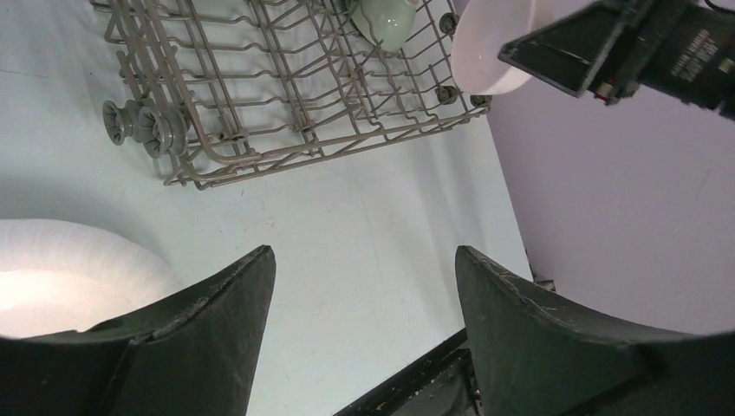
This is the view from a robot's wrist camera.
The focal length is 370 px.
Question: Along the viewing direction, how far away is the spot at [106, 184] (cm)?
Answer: 26.2

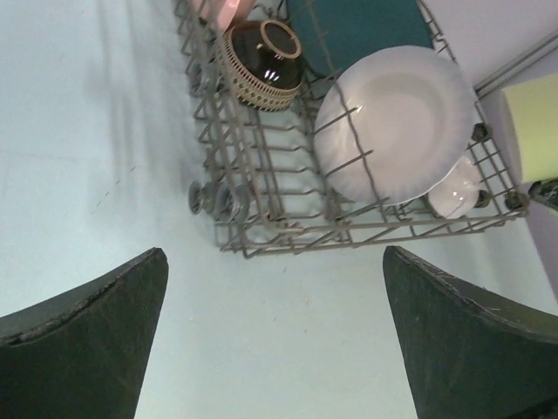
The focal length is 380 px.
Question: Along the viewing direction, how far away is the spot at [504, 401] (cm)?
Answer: 7.0

